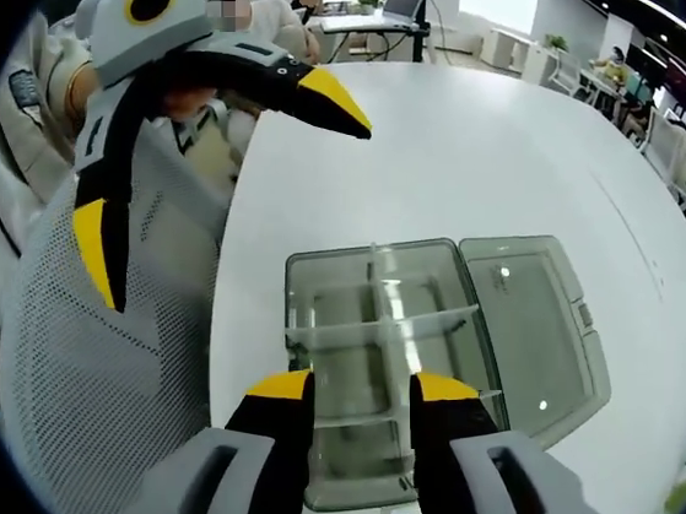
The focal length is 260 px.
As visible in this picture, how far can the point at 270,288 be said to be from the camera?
0.695ft

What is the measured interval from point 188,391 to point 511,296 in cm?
28.1

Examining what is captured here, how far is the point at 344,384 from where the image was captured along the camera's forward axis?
0.542 feet

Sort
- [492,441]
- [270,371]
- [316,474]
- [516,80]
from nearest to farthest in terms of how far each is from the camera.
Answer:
[492,441] → [316,474] → [270,371] → [516,80]

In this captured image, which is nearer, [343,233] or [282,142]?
[343,233]

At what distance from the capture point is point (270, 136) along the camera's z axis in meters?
0.345

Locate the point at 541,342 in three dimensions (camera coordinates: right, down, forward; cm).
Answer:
(14.3, 6.3, 14.0)

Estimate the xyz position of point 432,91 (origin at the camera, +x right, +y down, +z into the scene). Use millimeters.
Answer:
(172, -332, 419)

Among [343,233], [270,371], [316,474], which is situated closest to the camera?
[316,474]

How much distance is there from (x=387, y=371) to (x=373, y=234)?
12.0 centimetres

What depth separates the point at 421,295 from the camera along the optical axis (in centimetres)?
19.7

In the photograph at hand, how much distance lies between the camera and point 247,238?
9.56 inches

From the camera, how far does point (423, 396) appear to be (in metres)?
0.083

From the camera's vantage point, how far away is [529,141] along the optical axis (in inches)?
12.66

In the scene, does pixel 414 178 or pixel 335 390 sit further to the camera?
pixel 414 178

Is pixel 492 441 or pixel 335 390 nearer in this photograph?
pixel 492 441

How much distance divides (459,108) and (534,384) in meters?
0.441

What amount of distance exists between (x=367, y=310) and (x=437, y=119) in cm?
32.7

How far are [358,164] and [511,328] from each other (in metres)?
0.233

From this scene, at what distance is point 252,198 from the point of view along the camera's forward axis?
274 mm

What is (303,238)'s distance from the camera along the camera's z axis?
23.7cm

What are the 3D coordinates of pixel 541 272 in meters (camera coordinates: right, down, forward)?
(0.165, 0.013, 0.170)

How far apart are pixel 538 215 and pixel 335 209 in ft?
0.760
